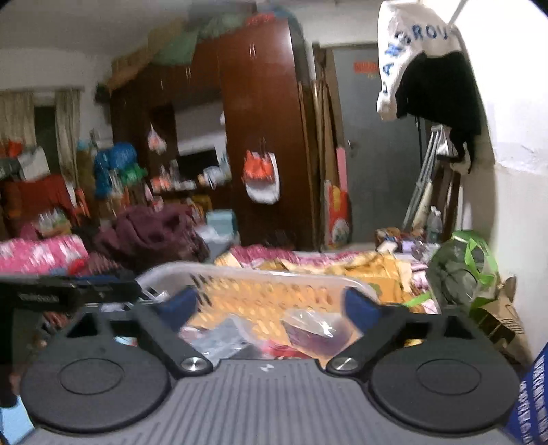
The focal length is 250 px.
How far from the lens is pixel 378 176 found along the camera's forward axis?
7.730 feet

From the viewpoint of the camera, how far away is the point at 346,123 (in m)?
2.31

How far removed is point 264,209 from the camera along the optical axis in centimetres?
253.8

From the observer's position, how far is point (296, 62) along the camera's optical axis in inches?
80.75

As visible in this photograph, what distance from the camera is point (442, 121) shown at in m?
0.82

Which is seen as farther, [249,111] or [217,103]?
[217,103]

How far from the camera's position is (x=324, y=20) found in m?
2.17

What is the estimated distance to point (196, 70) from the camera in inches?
91.62

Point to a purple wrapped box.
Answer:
[316,334]

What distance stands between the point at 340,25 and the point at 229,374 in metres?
3.21

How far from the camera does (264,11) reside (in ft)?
6.73

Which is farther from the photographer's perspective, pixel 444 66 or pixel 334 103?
pixel 334 103

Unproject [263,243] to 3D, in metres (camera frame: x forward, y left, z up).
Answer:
(2.544, 0.075, -0.160)

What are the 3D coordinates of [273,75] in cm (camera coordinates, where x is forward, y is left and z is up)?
(209.2, -1.9, 142.6)

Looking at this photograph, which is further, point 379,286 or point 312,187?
point 312,187

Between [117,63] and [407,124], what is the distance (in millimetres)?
3899

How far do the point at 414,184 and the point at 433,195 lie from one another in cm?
98.8

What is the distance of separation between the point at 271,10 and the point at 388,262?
9.128ft
